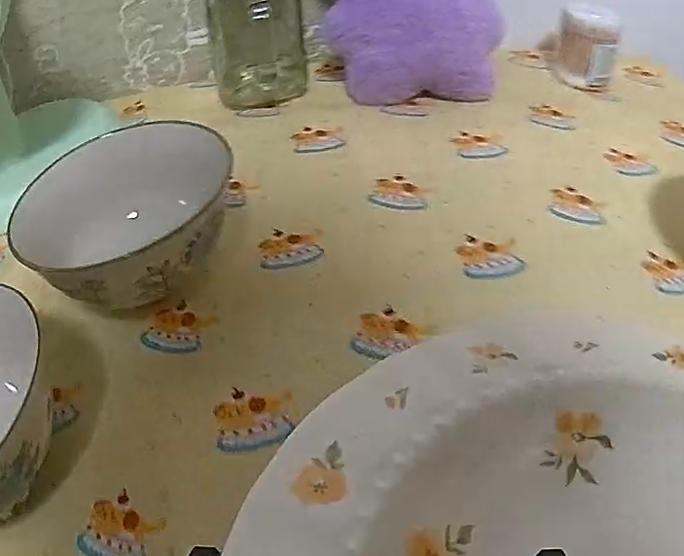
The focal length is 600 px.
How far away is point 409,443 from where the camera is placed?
4.93 inches

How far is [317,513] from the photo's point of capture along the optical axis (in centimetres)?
11.0

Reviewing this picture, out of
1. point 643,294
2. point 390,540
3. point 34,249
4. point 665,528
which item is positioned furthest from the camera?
point 643,294

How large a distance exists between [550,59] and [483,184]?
23.8cm

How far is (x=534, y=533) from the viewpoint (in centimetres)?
13.8

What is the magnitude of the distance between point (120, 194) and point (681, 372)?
308mm

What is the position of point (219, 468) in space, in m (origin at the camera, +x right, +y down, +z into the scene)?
(-0.056, 0.084, 0.256)

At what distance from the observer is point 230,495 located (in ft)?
0.809

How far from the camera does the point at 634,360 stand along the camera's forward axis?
151mm

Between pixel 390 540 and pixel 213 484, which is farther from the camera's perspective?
pixel 213 484

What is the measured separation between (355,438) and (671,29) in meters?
0.635

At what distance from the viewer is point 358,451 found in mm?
123

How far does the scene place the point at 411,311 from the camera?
0.314 m

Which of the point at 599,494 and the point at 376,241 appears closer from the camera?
the point at 599,494

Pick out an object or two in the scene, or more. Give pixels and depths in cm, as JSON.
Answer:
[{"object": "small tub", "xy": [586, 44], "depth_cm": 46.3}, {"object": "table", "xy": [372, 268], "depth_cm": 33.9}, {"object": "jar", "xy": [257, 19], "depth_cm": 41.4}]

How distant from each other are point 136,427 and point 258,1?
12.18 inches

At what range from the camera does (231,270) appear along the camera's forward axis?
1.134ft

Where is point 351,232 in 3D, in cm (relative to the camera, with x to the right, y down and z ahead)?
(0.6, -2.8, 36.1)
